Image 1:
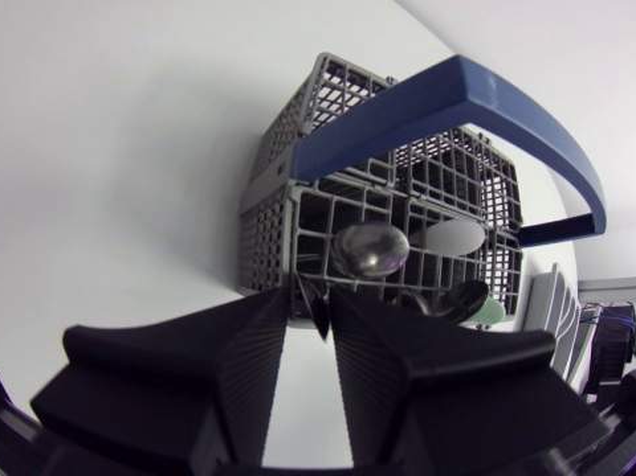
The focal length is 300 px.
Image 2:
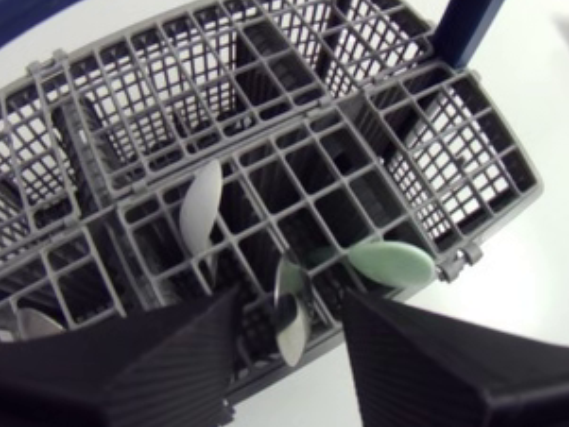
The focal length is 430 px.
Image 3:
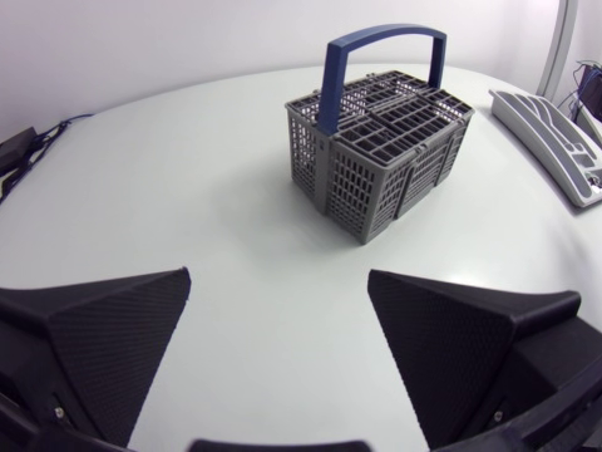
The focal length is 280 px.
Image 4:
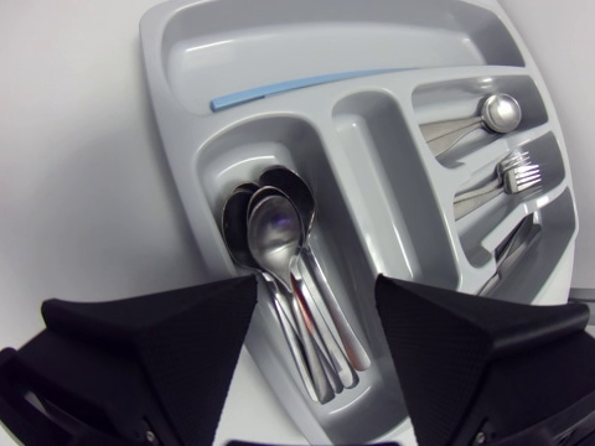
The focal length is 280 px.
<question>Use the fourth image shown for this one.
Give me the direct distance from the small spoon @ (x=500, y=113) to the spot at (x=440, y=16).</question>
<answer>116 mm</answer>
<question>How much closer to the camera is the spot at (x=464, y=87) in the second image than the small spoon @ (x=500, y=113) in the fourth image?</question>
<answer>47 mm</answer>
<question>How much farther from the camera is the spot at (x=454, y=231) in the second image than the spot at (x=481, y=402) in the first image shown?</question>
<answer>107 mm</answer>
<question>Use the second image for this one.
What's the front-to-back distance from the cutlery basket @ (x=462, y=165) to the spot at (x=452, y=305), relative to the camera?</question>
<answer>106 mm</answer>
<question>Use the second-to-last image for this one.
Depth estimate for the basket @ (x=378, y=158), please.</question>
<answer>232 mm</answer>
